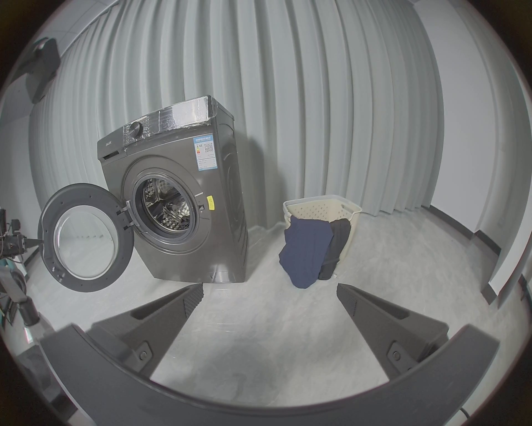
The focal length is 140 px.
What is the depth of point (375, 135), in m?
0.937
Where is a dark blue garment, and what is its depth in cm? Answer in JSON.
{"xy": [307, 237], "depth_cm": 58.0}
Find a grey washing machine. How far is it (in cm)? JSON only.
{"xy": [170, 164], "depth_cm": 44.0}
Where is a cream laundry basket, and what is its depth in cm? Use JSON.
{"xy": [324, 207], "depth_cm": 87.3}
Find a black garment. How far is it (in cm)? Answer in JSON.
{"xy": [340, 227], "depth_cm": 61.2}
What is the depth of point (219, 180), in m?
0.470
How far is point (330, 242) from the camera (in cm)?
60.6
